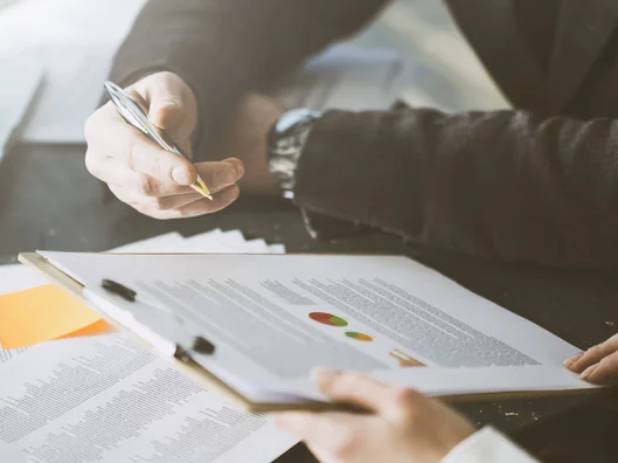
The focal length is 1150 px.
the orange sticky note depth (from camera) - 73.7 centimetres
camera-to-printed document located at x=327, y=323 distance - 65.5 centimetres
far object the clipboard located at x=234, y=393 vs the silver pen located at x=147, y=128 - the silver pen
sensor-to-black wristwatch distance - 87.9 centimetres
